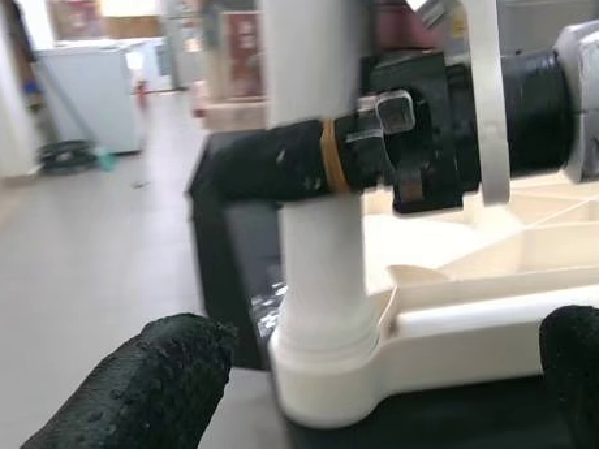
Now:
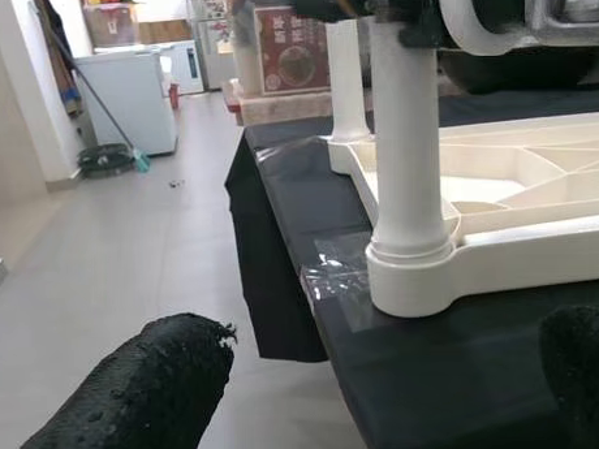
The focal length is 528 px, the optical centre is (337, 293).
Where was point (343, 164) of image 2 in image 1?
hidden
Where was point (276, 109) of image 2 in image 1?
[242, 116]
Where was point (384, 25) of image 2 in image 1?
moved
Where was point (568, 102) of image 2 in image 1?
hidden
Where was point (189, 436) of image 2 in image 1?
on the gripper
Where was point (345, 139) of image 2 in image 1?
hidden
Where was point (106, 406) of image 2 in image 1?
on the gripper
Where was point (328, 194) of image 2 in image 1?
hidden
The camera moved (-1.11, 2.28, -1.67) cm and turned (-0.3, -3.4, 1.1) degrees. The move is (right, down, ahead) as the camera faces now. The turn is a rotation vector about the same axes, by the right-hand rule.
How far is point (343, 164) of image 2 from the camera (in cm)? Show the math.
Match in image 1: hidden, so can't triangulate
Estimated depth ≈ 58.4 cm
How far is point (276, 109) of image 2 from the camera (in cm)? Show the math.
Match in image 1: (242, 116)
Lens distortion: small
Without the rotation = (242, 116) rotated by (0.3, 3.4, -1.1) degrees = (271, 116)
Parallax in y = 116 − 109 = 7 px, too small to triangulate
Estimated depth ≈ 131.1 cm
